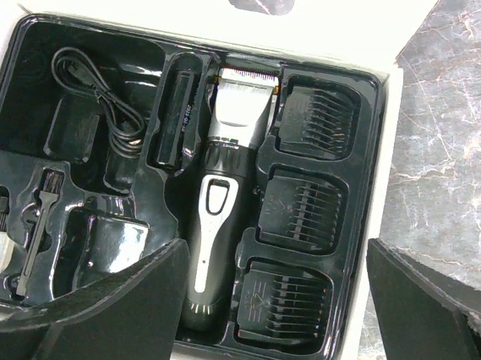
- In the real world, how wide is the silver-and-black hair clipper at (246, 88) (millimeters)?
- About 33 millimeters
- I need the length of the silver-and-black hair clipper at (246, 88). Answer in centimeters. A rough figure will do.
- About 18 centimeters
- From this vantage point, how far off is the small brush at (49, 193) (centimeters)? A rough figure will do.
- About 24 centimeters
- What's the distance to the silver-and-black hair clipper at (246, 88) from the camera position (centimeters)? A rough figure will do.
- About 26 centimeters
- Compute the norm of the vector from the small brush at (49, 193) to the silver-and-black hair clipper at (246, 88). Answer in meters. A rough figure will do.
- About 0.15 meters
